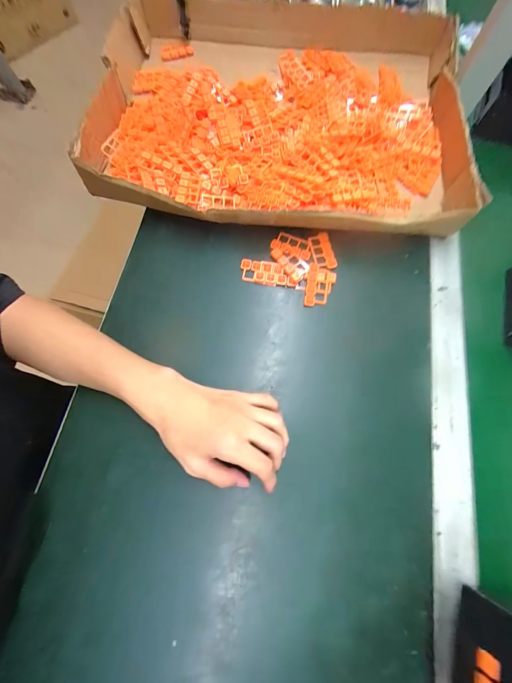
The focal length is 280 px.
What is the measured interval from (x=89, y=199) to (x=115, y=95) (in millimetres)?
1679

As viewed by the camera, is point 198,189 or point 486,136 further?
point 486,136

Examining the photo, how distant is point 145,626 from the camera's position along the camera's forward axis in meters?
0.398

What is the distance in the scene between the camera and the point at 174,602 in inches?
16.29

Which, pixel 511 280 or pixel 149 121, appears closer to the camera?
pixel 511 280

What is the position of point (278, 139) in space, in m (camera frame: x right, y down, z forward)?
(0.035, -0.302, 0.404)

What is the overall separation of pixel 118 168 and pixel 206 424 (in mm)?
354

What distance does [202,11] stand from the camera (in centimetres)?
45.1

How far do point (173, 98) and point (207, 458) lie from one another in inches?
19.80

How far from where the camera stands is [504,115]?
43.0cm

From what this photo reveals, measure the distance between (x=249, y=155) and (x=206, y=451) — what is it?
396 millimetres

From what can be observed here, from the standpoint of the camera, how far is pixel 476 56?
1.145 ft

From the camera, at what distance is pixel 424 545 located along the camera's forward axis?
28.8 cm

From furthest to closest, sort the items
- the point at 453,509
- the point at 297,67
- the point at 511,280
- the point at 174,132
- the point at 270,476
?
1. the point at 297,67
2. the point at 174,132
3. the point at 511,280
4. the point at 453,509
5. the point at 270,476

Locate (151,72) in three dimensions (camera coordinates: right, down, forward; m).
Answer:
(-0.166, -0.431, 0.437)

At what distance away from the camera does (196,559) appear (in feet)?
1.452

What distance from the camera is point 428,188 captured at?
38.3 cm

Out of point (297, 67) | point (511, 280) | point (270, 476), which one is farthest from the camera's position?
point (297, 67)

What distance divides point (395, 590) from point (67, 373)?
0.399m

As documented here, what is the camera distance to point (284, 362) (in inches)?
13.22

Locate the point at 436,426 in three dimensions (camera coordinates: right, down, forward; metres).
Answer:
(0.203, 0.095, 0.313)

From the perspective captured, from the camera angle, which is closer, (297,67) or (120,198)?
(120,198)

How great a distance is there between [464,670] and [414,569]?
67mm
